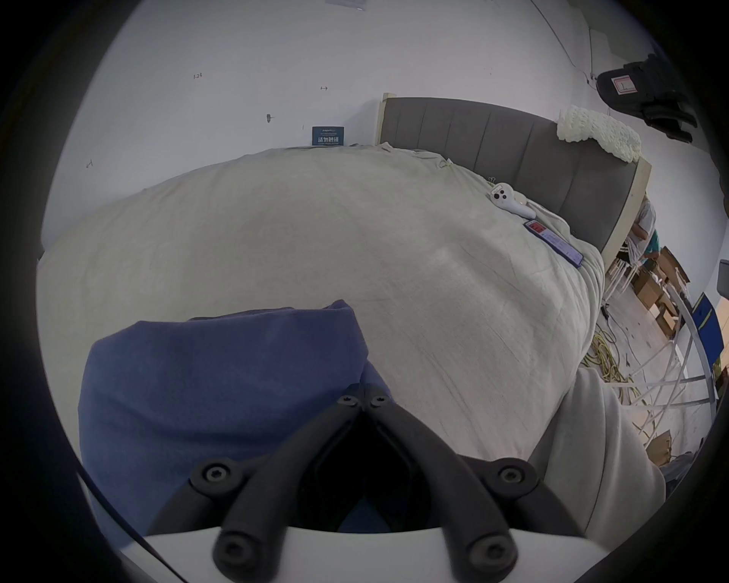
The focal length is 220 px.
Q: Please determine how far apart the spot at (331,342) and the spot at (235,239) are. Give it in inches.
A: 8.2 in
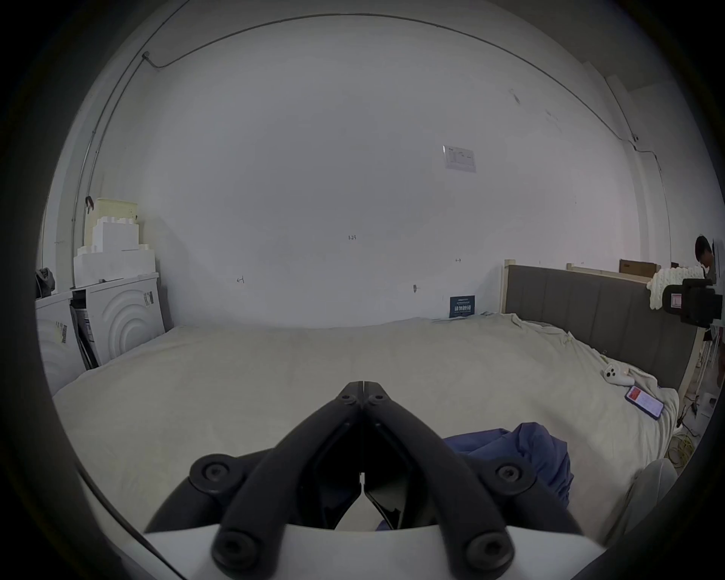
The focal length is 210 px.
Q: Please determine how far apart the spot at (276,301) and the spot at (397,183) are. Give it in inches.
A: 36.8 in
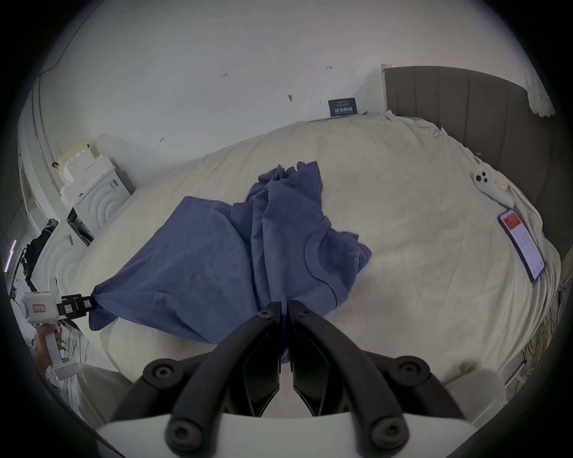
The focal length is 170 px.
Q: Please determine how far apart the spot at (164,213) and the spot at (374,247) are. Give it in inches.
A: 24.6 in
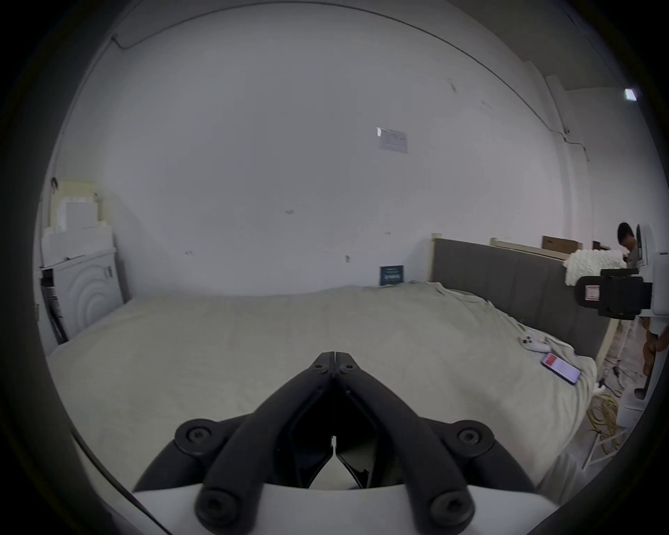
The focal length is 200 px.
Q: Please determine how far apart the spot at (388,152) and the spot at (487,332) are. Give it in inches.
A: 46.2 in
